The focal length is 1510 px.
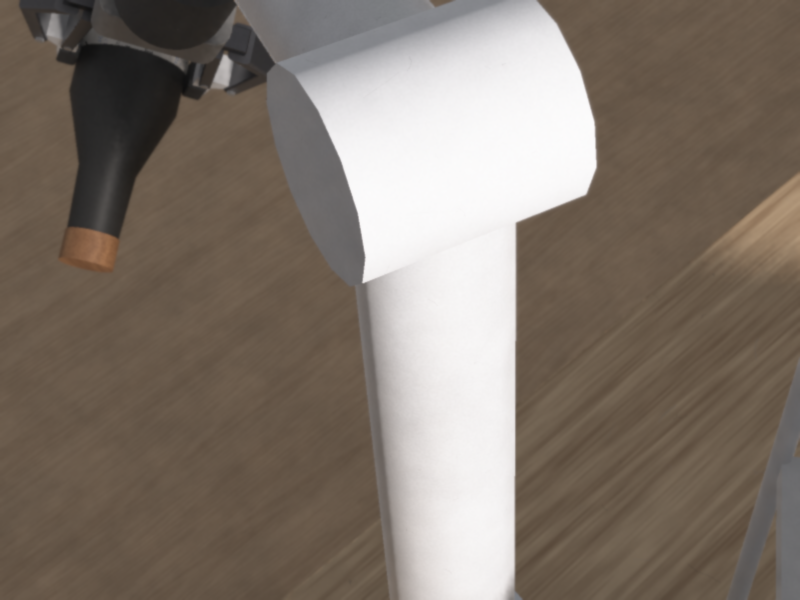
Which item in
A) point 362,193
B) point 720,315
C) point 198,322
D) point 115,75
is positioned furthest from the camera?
point 198,322

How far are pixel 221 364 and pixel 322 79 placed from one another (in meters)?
1.404

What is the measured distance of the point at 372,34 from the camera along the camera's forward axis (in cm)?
41.2

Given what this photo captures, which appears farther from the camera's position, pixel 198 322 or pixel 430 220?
pixel 198 322

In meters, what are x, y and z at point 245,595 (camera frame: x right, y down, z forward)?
(-0.162, 0.311, 1.587)

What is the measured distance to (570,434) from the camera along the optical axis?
2.785 ft

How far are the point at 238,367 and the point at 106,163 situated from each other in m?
0.976

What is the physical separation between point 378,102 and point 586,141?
0.060 meters

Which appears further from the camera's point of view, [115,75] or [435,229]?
[115,75]

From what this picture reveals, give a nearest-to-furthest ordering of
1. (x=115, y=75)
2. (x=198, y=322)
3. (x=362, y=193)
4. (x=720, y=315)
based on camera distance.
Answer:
(x=362, y=193) → (x=115, y=75) → (x=720, y=315) → (x=198, y=322)

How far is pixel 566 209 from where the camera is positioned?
6.306 ft

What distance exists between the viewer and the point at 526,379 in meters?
1.755

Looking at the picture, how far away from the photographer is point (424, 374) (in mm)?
466

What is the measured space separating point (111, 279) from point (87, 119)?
107.3 centimetres

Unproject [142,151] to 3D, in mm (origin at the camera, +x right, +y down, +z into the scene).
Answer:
(-140, -81, 821)

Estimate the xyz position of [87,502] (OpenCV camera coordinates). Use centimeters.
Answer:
(-34.4, 22.3, 166.4)

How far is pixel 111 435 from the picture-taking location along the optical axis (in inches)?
67.70

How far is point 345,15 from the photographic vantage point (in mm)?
438

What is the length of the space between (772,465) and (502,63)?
0.327m

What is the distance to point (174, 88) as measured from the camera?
82.6 cm

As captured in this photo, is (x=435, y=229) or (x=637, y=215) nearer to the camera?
(x=435, y=229)

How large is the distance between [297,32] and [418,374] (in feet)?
0.362

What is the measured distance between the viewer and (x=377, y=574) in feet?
2.612
